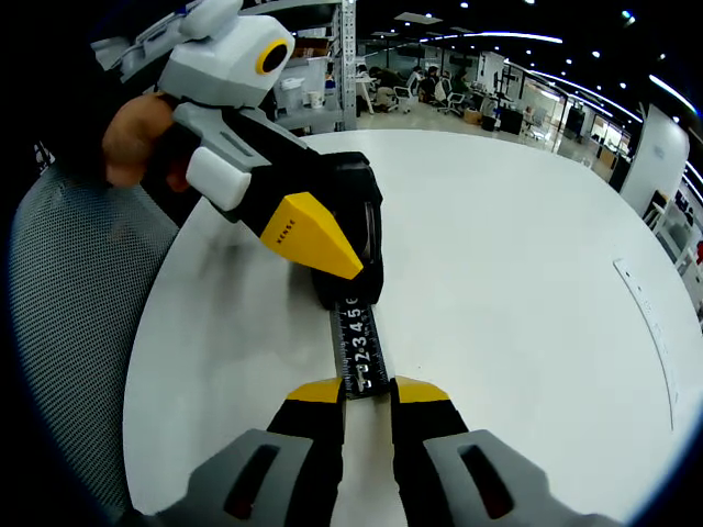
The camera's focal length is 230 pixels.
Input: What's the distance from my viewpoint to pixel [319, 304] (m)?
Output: ~0.161 meters
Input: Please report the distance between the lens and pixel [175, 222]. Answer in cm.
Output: ~23.4 centimeters
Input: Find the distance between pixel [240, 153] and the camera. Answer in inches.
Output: ~3.6 inches
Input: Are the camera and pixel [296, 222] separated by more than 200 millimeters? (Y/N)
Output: N
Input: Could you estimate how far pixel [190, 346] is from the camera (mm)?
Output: ~135 millimeters
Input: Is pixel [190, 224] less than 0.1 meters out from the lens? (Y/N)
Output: N
